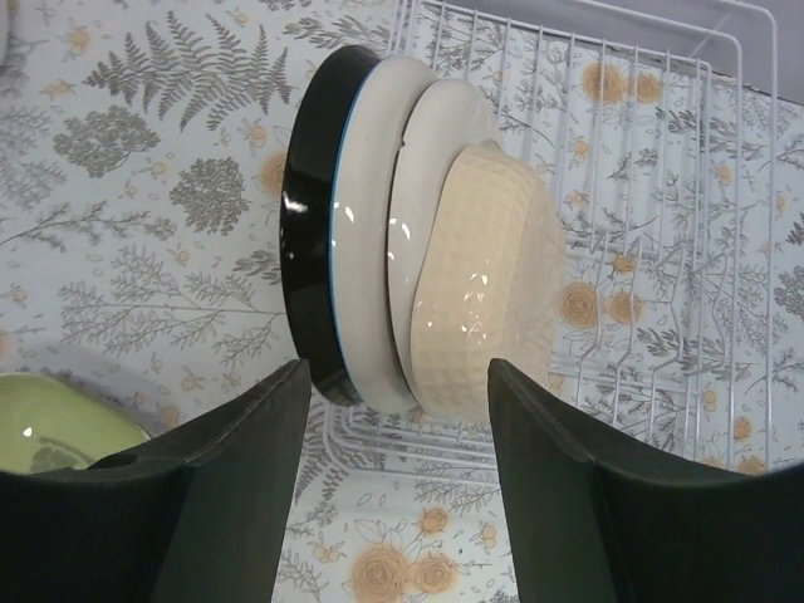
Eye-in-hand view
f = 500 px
How far away is the dark plate seen at <322, 118> from the hand's fingertips? No need to be exact. Don't use digits.
=> One hundred nineteen millimetres
In this picture, how far from the camera is the pale green dish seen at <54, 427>? No need to be exact. Don't use digits.
=> Three hundred thirty-four millimetres
Looking at this frame, should the TCP go left to align with the rack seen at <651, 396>?
=> No
Would lining up on the pale green dish mean heading right?
=> No
